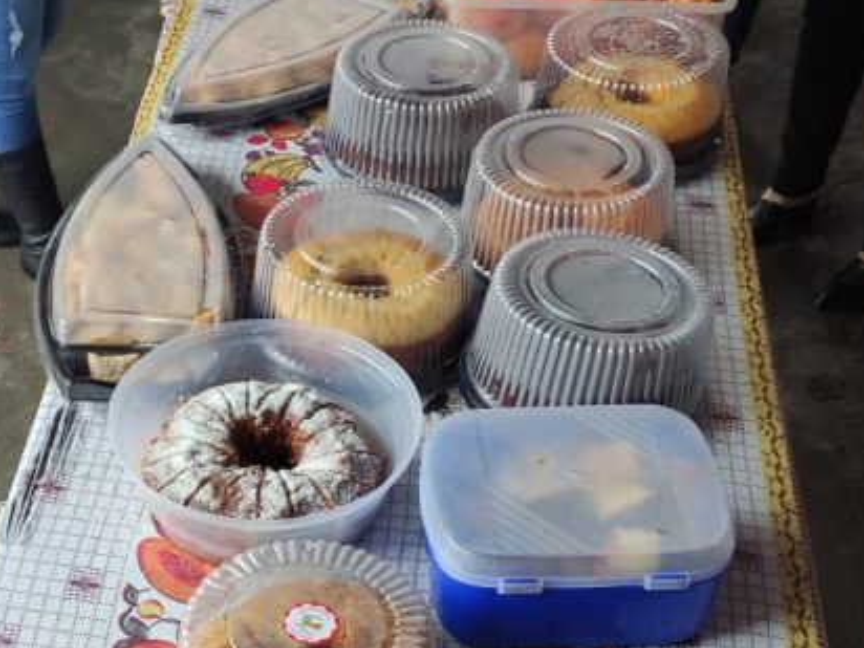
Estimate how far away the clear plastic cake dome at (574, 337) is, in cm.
168.0
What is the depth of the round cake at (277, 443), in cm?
159.4
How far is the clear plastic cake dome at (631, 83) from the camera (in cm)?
213.5
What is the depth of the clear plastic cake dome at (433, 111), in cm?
207.0
